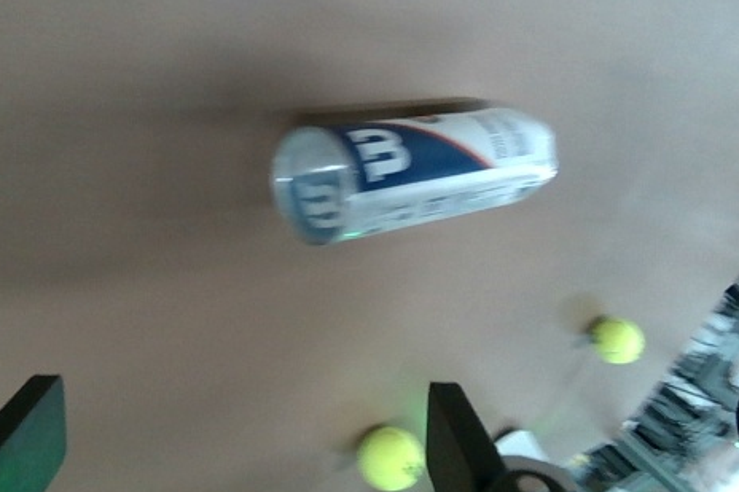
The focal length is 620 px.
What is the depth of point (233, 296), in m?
0.453
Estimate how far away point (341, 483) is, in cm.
72.7
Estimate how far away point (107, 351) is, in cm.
41.2
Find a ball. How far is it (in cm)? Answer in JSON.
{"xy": [392, 454], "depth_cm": 66.4}
